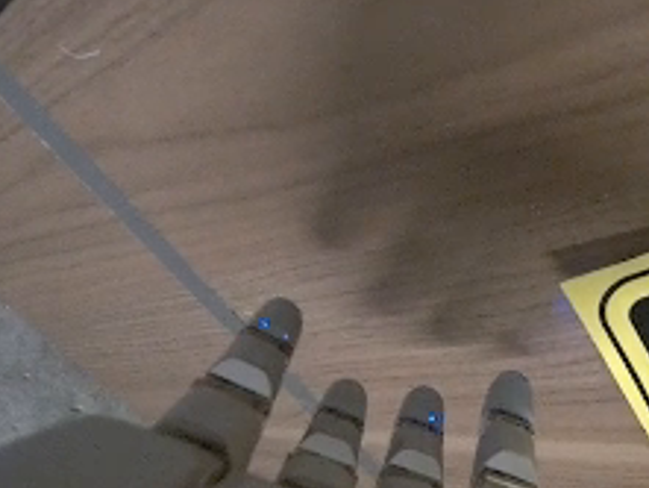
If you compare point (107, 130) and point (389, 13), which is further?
point (107, 130)

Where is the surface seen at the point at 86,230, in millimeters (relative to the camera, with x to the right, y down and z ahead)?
(-103, -2, 333)

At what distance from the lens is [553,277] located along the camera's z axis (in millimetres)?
186

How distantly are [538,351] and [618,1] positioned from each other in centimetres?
11.2

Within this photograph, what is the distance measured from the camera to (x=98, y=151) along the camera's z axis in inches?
11.04

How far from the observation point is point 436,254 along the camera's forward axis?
20.9 cm

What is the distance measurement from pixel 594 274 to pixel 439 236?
5.3 centimetres

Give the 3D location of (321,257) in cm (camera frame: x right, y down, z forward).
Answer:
(0.1, 0.5, 24.5)

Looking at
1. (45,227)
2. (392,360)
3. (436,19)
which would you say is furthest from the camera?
(45,227)

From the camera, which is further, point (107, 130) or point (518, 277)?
point (107, 130)

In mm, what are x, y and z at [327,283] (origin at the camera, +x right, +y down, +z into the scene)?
(3, 15, 254)

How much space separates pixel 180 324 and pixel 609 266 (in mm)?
236

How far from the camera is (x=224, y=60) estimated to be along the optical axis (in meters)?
0.209

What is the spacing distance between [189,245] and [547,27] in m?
0.184

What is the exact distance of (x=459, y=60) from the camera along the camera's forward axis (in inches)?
6.36

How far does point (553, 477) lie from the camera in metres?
0.259

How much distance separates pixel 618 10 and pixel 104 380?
0.424 metres

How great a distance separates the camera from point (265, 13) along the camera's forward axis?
0.618ft

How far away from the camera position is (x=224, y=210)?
259mm

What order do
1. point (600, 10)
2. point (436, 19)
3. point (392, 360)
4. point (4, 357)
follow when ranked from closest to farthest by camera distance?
1. point (600, 10)
2. point (436, 19)
3. point (392, 360)
4. point (4, 357)

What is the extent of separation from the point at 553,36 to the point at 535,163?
0.032 metres

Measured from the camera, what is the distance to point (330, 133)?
0.202 meters
